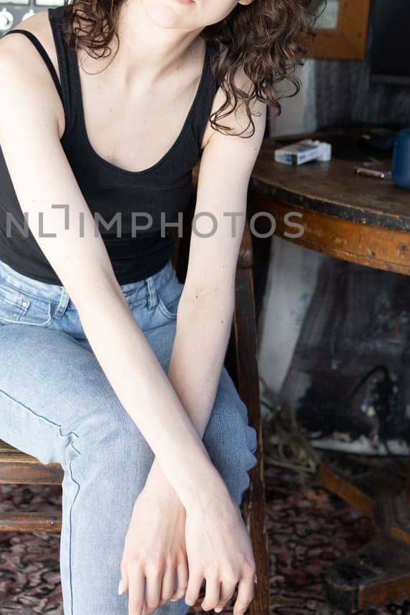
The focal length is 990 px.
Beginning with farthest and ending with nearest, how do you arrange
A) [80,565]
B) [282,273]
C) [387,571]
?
[282,273], [387,571], [80,565]

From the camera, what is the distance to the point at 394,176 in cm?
183

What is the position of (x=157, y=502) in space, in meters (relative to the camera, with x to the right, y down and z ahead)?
(-0.06, 0.24, 1.26)

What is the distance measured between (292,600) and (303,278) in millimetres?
850

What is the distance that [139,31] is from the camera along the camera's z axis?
1441mm

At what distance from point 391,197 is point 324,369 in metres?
0.91

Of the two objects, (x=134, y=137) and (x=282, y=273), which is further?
(x=282, y=273)

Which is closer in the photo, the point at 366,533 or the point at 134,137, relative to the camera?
the point at 134,137

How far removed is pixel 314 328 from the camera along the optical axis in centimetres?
257

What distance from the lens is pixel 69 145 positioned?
143 cm

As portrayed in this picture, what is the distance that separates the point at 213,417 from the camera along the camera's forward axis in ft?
4.72

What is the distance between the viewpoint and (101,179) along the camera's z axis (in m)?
1.46

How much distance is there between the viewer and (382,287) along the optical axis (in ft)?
8.33

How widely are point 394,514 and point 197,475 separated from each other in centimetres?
101

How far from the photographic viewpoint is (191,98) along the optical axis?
5.00 feet

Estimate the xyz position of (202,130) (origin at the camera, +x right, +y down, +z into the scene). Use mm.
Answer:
(-4, -274, 1524)

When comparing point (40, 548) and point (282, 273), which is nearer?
point (40, 548)

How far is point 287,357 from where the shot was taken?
2590mm

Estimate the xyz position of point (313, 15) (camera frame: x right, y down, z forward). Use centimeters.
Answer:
(18, -47, 159)

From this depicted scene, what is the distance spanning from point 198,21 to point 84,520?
0.70 metres

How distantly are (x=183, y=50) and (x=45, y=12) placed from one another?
8.7 inches

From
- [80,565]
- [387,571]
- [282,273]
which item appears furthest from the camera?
[282,273]

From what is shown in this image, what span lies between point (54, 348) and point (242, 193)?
383 mm
